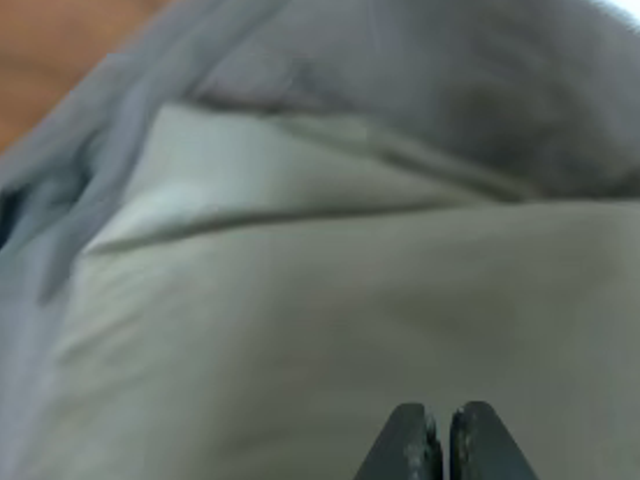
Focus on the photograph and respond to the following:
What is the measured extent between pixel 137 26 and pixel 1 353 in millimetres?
136

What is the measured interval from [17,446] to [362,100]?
151 mm

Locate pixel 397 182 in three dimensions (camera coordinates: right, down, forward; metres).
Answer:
(0.027, -0.020, 0.255)

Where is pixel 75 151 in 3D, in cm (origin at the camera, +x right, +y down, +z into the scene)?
(-8.7, -3.3, 28.9)

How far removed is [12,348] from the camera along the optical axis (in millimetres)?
248

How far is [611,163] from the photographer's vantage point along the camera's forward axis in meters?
0.254

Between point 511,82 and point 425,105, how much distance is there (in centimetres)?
3.3

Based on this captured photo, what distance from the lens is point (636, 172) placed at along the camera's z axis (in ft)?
0.829

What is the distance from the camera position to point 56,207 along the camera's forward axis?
0.918ft

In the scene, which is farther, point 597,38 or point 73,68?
point 73,68

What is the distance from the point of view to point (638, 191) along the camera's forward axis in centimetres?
25.2

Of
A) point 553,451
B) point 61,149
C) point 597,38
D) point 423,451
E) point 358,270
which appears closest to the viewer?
point 423,451

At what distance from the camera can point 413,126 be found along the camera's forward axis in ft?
0.881

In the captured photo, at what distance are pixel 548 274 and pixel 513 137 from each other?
6.0 centimetres

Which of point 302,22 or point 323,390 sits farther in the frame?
point 302,22

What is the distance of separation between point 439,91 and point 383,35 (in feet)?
0.098

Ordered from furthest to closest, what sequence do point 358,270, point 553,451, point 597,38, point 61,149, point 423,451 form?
point 61,149 → point 597,38 → point 358,270 → point 553,451 → point 423,451

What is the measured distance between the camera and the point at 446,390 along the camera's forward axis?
21.8cm

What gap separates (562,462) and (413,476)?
150 mm

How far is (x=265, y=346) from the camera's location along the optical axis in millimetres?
229

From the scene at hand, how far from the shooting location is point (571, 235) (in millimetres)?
228

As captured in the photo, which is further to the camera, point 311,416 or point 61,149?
point 61,149

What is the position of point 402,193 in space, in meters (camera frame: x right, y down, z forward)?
(0.028, -0.016, 0.254)
